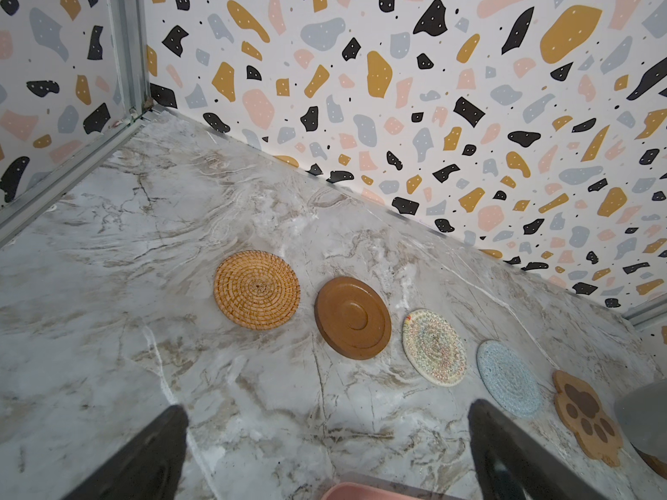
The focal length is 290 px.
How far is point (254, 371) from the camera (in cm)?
30.5
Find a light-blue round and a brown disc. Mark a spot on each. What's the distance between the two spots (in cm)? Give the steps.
Light-blue round: pixel (508, 378), depth ≈ 42.8 cm
Brown disc: pixel (352, 316), depth ≈ 38.3 cm
Offset across the image ≈ 25.7 cm
Depth offset = 42.8 - 38.3 = 4.5 cm
Distance = √(offset across the image² + depth offset²) = √(25.7² + 4.5²) = 26.1 cm
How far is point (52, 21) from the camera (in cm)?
33.4
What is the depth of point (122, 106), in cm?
49.1
